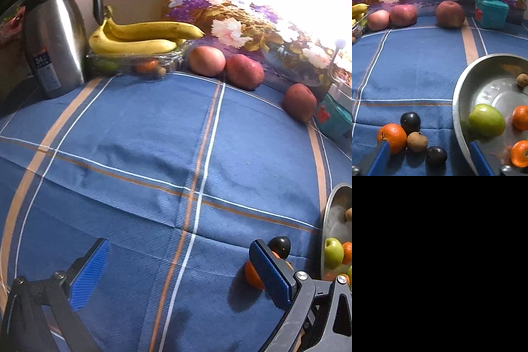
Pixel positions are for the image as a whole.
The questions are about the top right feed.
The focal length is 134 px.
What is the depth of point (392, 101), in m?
0.210
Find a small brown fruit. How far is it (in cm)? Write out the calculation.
Pixel: (417, 141)
Endpoints: (407, 142), (427, 142)
Apparent size = 427 - 407 = 20 px
Real size ≈ 2.5 cm
Depth = focal length · real size / apparent size = 134 · 2.5 / 20 = 16.8 cm
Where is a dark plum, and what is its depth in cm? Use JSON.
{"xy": [410, 122], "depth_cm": 17.2}
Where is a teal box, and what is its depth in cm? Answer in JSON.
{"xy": [491, 12], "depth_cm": 25.1}
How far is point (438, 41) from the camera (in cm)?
27.3
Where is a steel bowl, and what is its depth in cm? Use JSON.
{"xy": [512, 61], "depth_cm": 20.3}
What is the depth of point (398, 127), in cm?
16.3
